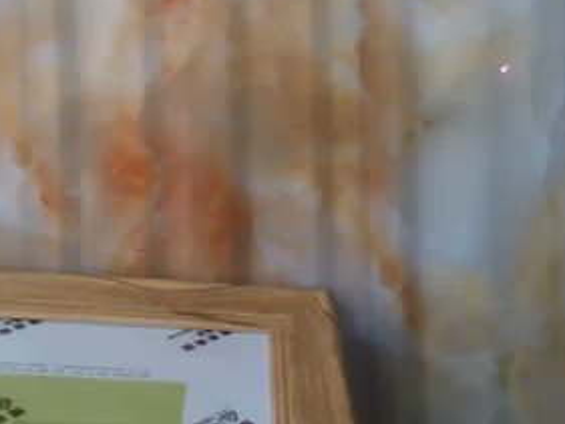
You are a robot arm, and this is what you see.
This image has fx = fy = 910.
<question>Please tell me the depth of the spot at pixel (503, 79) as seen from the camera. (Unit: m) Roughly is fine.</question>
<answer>Roughly 0.43 m from the viewpoint.</answer>
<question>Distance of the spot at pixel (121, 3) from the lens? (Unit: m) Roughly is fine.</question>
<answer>The spot at pixel (121, 3) sits about 0.42 m away.</answer>
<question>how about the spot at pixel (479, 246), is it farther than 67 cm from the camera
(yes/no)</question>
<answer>No.</answer>
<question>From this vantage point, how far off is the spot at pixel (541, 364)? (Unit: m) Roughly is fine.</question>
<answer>Estimated at 0.43 m.</answer>
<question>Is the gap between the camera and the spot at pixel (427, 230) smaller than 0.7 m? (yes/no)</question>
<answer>Yes.</answer>
